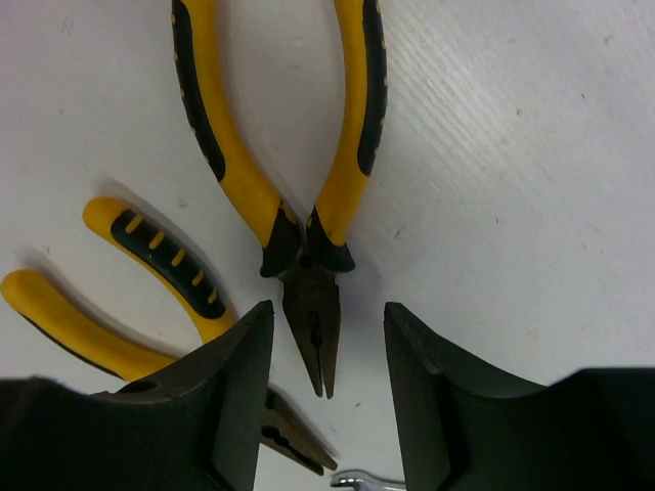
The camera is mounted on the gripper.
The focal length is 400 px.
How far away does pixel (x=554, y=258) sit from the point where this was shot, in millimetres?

It's about 155 millimetres away.

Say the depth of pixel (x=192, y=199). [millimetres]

I'd say 141 millimetres.

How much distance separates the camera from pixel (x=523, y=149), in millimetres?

I'd estimate 135 millimetres.

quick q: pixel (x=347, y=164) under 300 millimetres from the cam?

yes

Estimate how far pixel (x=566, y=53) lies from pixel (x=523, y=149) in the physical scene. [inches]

Just about 1.2 inches.

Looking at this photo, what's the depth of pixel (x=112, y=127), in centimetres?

It's roughly 12.9 centimetres from the lens.

